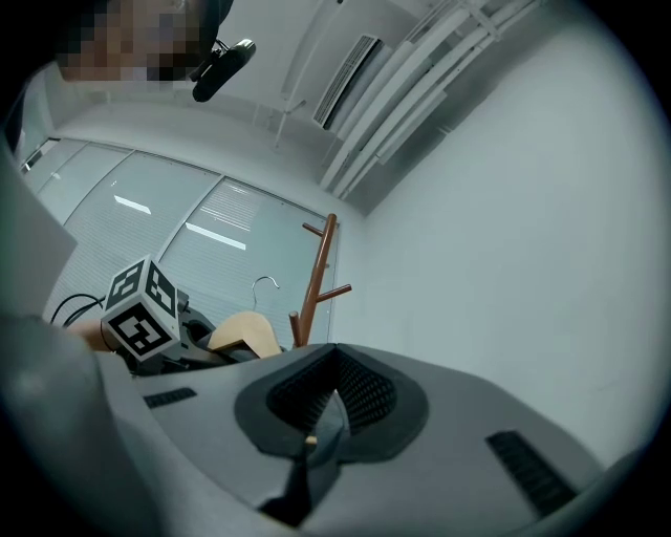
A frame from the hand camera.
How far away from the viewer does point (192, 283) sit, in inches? Maybe 21.4 in.
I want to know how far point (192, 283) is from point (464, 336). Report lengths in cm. About 108.5 cm apart.
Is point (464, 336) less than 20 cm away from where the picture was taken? No.
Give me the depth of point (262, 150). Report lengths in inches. Roughly 39.2 in from the viewpoint.
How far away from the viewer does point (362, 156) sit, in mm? Approximately 917 mm.
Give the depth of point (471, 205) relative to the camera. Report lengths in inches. 20.3 in or so.
